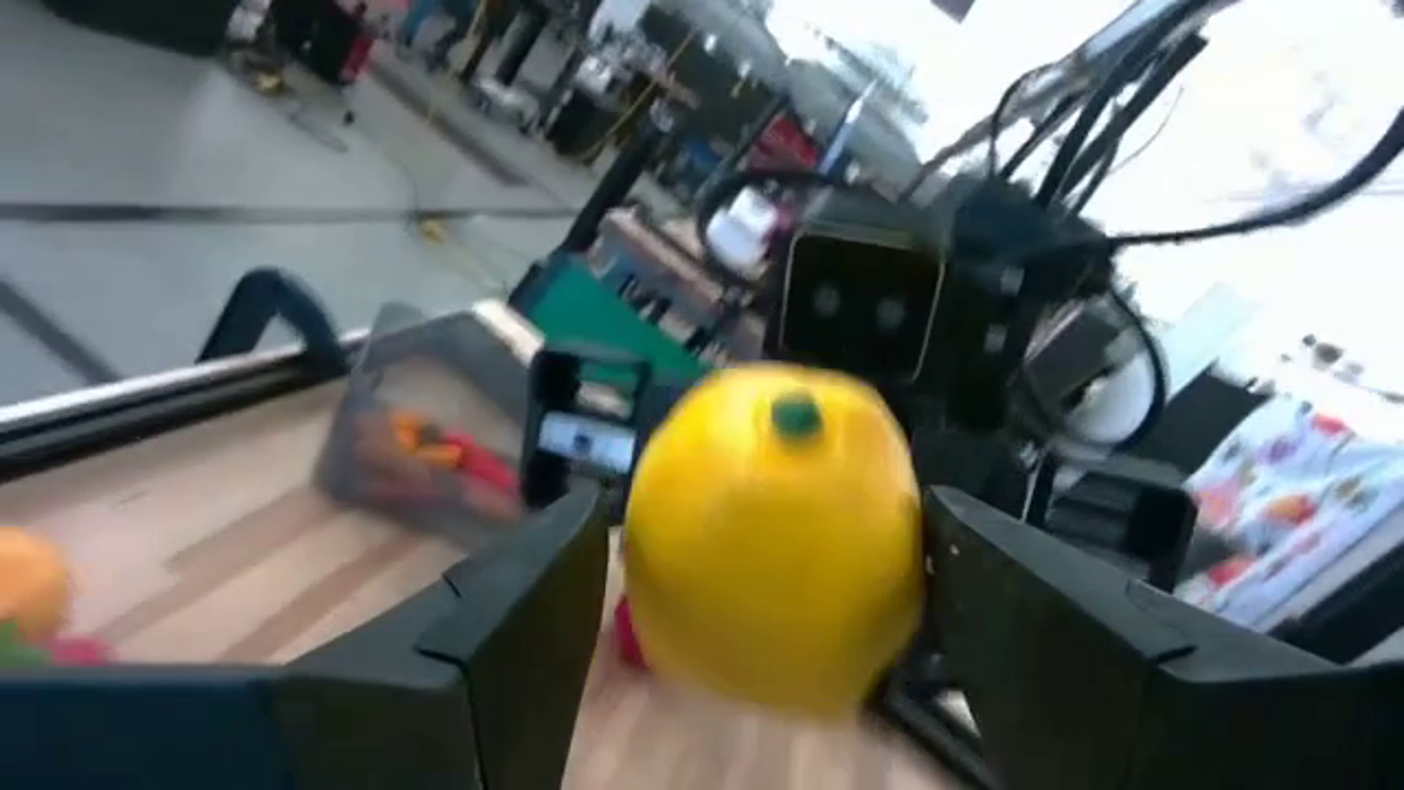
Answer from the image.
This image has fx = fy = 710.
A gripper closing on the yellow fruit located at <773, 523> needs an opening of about 1.6 in.
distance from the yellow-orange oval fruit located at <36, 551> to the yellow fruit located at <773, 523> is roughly 12.2 in
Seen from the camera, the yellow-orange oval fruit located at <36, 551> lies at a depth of 10.3 in.
